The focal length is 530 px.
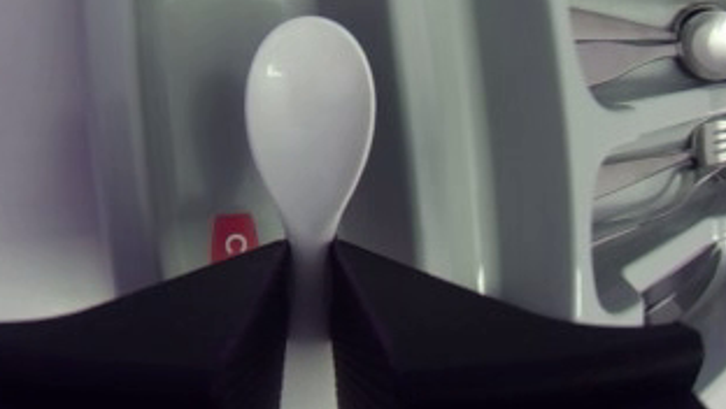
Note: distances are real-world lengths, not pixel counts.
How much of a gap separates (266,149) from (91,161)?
5.2cm

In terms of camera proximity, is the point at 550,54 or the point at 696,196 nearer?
the point at 550,54

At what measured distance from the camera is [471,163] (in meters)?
0.165

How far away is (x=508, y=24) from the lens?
0.476ft

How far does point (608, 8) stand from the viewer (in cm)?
21.2

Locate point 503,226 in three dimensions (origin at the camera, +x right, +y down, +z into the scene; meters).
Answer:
(0.044, 0.008, 0.163)

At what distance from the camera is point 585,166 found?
141 millimetres

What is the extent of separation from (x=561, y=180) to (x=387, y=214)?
5.2cm

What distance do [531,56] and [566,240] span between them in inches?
2.10

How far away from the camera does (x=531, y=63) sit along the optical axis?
0.143 m

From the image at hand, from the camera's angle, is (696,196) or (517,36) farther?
(696,196)

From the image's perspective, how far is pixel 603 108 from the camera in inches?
5.69

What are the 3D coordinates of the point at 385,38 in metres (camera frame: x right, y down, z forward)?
(0.005, -0.038, 0.118)

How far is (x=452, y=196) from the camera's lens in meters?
0.163

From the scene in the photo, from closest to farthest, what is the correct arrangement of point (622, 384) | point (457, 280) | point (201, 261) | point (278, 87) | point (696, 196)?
point (622, 384)
point (278, 87)
point (201, 261)
point (457, 280)
point (696, 196)

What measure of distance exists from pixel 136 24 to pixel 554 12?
0.108 meters

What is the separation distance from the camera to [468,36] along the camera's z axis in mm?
157

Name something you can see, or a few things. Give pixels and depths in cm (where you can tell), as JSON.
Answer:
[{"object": "white spoon", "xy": [308, 119], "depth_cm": 10.4}, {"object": "metal spoon bowl", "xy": [713, 40], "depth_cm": 23.6}, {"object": "small red label", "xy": [233, 238]}, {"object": "fork", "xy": [720, 140], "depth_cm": 25.2}]
